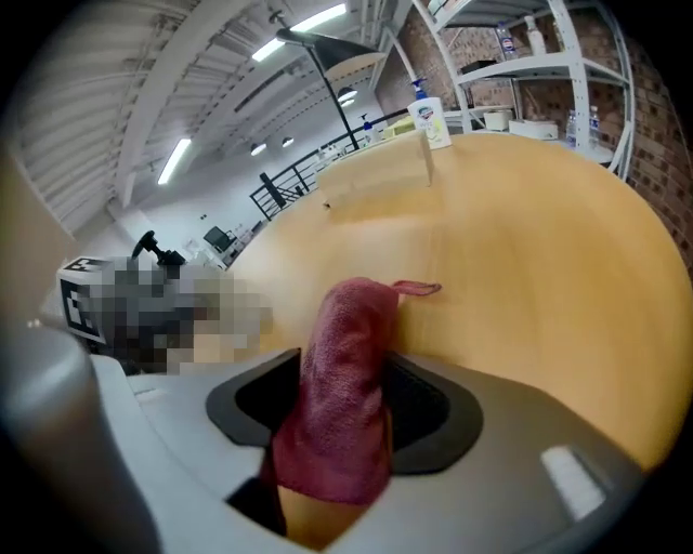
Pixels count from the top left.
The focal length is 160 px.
Input: From the camera's point of view, is the spot at pixel (x=214, y=170) or the spot at pixel (x=446, y=350) farther away?
Output: The spot at pixel (x=214, y=170).
Input: Looking at this photo, what's the depth of the spot at pixel (x=371, y=414), in mm?
Output: 69 millimeters.
Input: If I'm looking through this camera, how far away is the spot at pixel (x=314, y=316), in mm?
Output: 163 millimeters.
